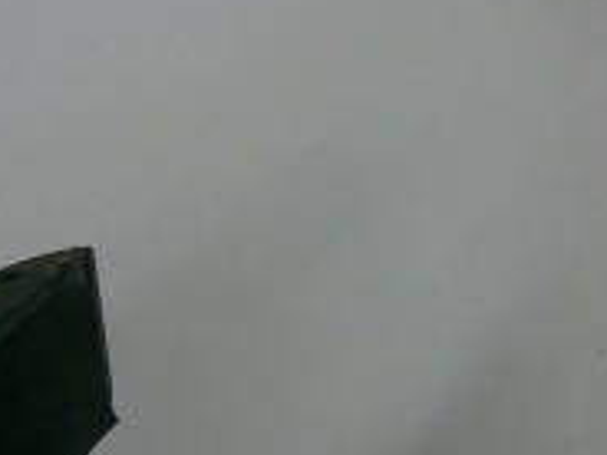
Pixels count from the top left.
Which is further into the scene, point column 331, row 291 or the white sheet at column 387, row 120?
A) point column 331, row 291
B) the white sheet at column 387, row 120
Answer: B) the white sheet at column 387, row 120
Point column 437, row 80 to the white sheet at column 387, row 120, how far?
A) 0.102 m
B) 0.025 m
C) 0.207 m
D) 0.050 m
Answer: B) 0.025 m
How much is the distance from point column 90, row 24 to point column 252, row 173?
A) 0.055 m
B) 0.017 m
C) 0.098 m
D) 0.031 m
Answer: C) 0.098 m
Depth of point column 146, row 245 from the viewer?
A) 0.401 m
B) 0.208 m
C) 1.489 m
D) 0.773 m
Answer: B) 0.208 m
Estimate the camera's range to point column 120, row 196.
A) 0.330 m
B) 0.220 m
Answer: B) 0.220 m
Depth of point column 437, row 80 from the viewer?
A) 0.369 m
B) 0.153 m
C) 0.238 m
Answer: C) 0.238 m
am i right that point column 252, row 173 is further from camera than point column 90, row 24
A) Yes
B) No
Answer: B) No
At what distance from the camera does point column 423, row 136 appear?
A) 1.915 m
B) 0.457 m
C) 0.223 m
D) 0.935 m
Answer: C) 0.223 m
